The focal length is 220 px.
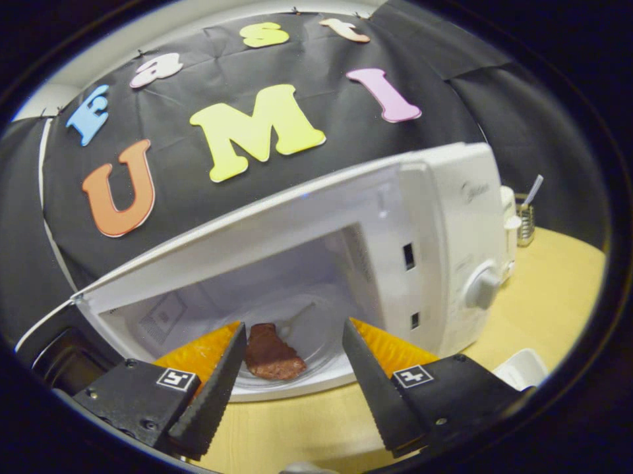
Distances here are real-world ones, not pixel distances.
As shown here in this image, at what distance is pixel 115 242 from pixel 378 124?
3.136 ft

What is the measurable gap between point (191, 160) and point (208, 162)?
5.2cm

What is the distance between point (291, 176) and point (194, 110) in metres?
0.43

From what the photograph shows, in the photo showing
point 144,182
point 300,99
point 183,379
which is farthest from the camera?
point 300,99

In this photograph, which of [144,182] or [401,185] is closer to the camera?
[401,185]

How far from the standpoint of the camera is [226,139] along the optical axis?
20.34 inches

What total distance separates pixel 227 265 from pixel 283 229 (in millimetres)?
41

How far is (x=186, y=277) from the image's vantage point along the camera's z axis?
11.1 centimetres

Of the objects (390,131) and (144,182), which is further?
(390,131)

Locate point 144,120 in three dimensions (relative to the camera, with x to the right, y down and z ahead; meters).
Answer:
(-0.519, -0.434, 0.390)

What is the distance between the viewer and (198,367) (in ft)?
0.24

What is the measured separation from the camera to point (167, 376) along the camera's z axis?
5.2cm

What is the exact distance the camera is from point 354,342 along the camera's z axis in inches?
4.70

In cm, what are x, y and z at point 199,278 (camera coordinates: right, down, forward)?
(-7.1, 2.9, 11.2)

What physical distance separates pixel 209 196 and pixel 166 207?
0.13 meters

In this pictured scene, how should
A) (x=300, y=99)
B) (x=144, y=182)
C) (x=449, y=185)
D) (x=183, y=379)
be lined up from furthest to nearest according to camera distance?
(x=300, y=99) > (x=144, y=182) > (x=449, y=185) > (x=183, y=379)

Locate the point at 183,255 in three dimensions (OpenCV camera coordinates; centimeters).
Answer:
(-7.8, 1.2, 10.6)

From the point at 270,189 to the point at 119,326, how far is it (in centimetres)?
51.4

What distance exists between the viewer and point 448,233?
0.394 feet

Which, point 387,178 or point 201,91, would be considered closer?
point 387,178

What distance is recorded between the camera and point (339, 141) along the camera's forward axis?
1.857 feet

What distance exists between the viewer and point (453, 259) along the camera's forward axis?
0.12 meters

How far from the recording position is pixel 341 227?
11.8cm
